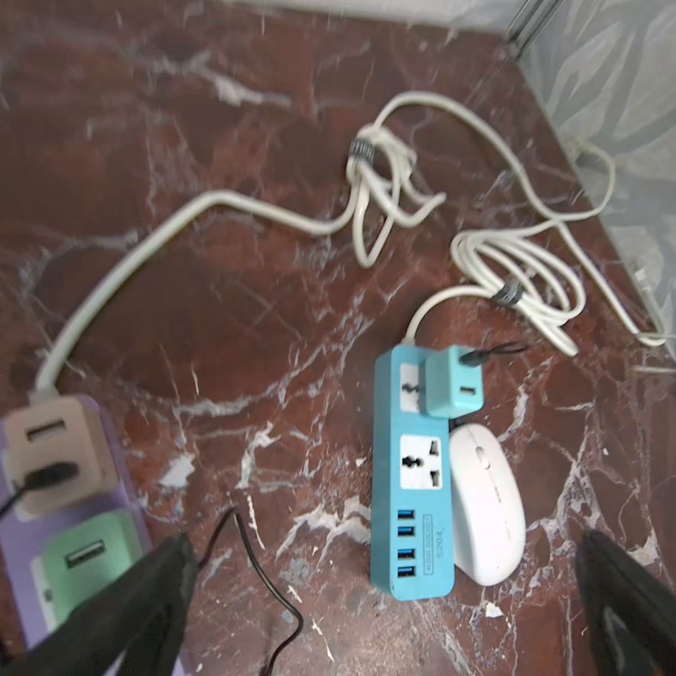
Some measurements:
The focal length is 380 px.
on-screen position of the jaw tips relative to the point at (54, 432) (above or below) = below
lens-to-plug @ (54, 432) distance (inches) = 6.1
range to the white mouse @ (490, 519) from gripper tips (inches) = 8.3
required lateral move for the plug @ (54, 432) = left
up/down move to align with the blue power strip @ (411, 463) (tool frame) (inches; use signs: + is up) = -4.4
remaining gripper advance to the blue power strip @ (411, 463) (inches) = 5.6
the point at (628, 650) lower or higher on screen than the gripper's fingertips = lower
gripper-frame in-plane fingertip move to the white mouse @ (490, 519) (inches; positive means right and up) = [+3.0, -5.8]
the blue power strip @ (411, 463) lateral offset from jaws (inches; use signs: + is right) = +0.8
